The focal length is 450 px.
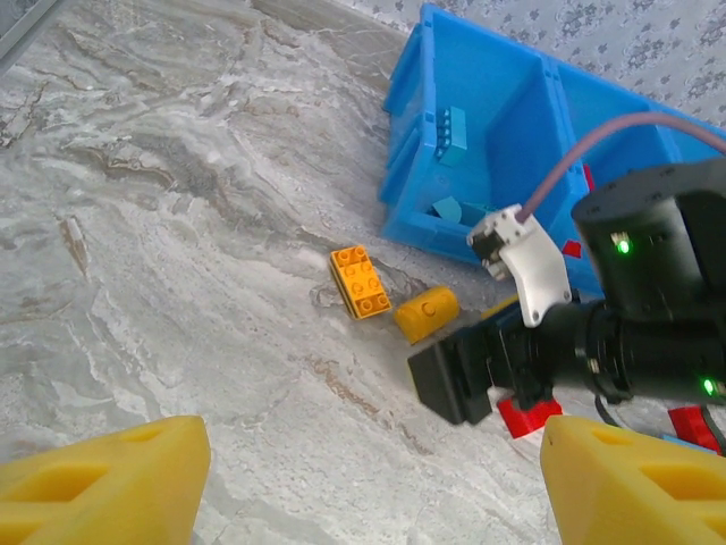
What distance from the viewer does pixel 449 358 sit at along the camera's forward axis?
28.8 cm

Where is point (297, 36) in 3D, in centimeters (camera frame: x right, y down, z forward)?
(-8.5, -28.3, 53.0)

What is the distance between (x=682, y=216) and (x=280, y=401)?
10.67 inches

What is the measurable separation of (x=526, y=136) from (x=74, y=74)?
1.449ft

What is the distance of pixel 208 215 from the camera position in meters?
0.379

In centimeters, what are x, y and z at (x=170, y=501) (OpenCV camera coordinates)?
(-3.5, 4.0, 7.7)

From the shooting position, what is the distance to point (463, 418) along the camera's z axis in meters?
0.292

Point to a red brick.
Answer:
(528, 414)

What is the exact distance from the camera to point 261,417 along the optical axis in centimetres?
31.9

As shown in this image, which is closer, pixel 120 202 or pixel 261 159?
pixel 120 202

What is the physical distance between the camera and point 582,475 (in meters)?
0.076

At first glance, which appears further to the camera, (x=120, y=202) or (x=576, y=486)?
(x=120, y=202)

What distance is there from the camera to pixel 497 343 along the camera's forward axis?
280 mm

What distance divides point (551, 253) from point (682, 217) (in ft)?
0.337

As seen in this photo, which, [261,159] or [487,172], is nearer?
[261,159]

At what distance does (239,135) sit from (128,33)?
0.521ft

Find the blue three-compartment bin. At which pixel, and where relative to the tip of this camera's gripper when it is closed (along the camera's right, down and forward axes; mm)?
(499, 149), offset (152, -180, 427)

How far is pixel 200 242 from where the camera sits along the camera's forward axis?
14.37 inches

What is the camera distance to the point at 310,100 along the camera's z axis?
0.488 metres
